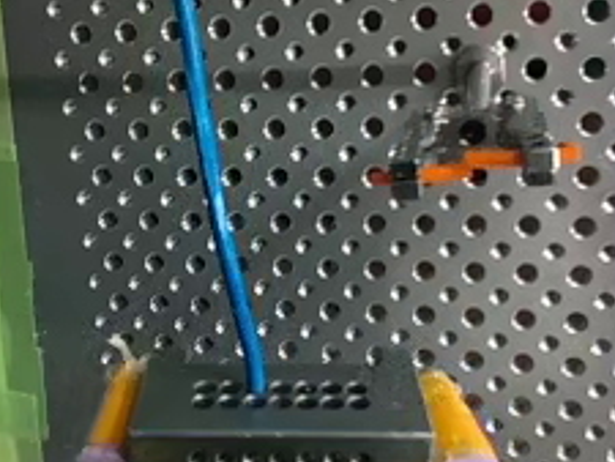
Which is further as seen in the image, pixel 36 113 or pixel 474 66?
pixel 36 113

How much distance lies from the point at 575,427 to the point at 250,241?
0.520ft

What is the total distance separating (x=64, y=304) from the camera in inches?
15.10

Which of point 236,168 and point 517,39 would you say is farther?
point 236,168

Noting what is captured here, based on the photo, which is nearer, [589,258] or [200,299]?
[589,258]

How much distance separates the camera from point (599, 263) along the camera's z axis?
327mm

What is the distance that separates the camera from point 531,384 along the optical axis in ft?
1.140

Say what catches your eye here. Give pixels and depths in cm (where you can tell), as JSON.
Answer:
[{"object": "grey perforated connector", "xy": [285, 441]}, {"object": "orange bar", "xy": [498, 157], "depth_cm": 16.2}, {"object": "blue cable", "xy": [209, 168]}]

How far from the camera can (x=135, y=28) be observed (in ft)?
1.110

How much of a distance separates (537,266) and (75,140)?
0.661 feet

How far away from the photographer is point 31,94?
0.355m

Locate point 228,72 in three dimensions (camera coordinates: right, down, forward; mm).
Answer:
(-32, -65, 338)

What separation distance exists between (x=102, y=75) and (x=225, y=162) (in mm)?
63

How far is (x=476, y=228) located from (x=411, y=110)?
0.055m

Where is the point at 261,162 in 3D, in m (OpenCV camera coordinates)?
(-0.019, -0.028, 0.342)

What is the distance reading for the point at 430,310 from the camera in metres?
0.351

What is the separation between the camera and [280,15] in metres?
0.323

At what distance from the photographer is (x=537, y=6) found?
0.308 metres
